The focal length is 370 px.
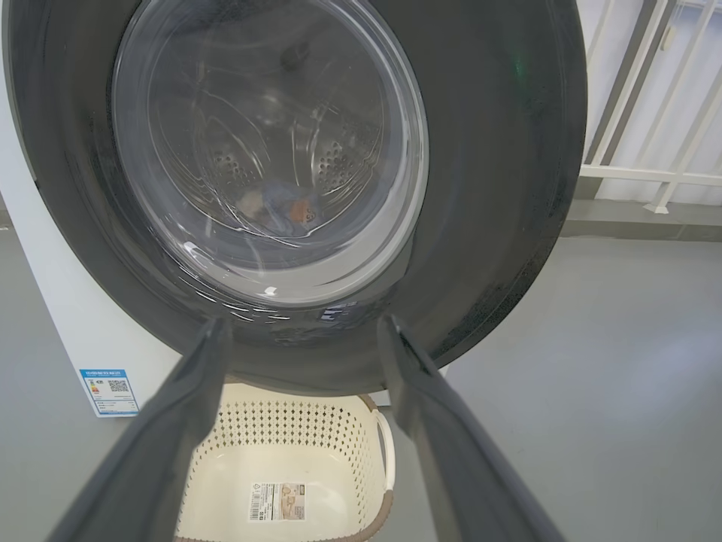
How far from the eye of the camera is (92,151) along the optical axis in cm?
32.1

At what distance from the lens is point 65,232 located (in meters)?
0.339

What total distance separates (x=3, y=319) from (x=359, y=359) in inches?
32.81

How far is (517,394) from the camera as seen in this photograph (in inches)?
27.88

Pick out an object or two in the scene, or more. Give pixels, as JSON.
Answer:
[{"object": "blue clothes", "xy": [286, 211]}]

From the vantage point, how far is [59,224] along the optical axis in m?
0.334

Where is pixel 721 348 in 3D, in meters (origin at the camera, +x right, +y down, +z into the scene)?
(0.818, 0.175, 0.901)

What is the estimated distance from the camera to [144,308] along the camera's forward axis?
39.8cm

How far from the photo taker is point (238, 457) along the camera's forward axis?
54.4 cm

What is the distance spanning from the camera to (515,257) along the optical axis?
27.0cm

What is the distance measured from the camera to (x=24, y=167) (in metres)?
0.326

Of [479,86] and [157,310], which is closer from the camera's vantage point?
[479,86]

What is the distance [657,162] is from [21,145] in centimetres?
168.1

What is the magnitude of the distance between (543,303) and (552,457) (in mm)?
441

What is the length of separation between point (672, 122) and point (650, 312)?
692 millimetres

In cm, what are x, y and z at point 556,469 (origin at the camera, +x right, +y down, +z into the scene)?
(29.6, 30.2, 59.4)

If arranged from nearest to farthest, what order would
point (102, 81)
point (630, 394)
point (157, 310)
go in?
point (102, 81) < point (157, 310) < point (630, 394)

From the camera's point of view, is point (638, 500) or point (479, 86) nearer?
point (479, 86)
